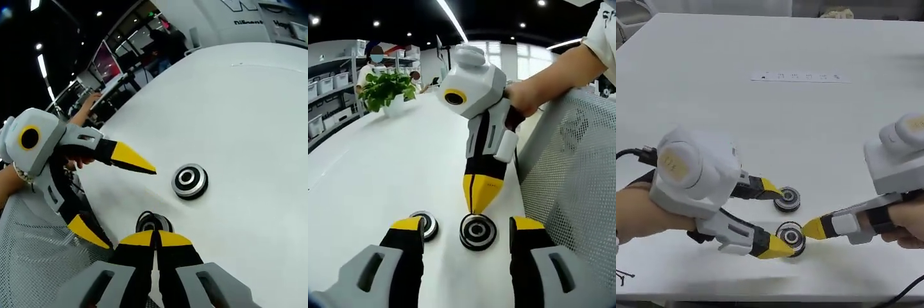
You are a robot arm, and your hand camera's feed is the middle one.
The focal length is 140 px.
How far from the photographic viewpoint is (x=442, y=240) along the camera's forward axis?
0.482ft

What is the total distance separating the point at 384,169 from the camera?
28.7 centimetres

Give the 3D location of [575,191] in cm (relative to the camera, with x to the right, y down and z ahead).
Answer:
(14.6, 4.8, 12.6)

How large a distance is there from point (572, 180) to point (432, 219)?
0.636 ft

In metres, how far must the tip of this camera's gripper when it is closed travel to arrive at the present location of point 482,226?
0.042

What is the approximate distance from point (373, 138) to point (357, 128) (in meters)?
0.381

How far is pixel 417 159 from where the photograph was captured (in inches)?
12.26

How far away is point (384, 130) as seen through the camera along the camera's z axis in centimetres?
53.3

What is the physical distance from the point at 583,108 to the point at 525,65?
19.695 ft

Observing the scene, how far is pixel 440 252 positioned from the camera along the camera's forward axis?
0.132m

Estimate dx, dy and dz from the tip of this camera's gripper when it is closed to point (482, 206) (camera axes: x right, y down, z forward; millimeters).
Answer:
(10, -3, 26)

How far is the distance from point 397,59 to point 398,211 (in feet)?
12.433

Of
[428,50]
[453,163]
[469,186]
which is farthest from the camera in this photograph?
[428,50]

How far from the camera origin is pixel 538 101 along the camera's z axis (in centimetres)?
18.1

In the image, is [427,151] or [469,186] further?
[427,151]

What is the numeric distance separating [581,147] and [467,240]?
0.194 metres

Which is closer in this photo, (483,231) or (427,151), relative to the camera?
(483,231)

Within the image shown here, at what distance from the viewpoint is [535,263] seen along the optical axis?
4.2cm

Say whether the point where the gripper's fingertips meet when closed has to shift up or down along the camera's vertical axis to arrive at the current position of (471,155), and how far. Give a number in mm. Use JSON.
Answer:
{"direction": "up", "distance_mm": 58}

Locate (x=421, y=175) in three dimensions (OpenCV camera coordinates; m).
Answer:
(-0.080, 0.042, 0.260)

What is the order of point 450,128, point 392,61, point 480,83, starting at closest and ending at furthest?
1. point 480,83
2. point 450,128
3. point 392,61

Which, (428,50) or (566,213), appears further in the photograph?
(428,50)

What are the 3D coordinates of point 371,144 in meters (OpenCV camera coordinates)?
(-0.335, -0.038, 0.422)

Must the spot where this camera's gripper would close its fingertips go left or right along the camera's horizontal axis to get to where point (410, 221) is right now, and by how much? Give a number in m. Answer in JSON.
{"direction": "left", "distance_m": 0.054}

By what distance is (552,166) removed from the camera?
0.601ft

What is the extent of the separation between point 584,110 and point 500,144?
15.9 centimetres

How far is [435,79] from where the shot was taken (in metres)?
1.894
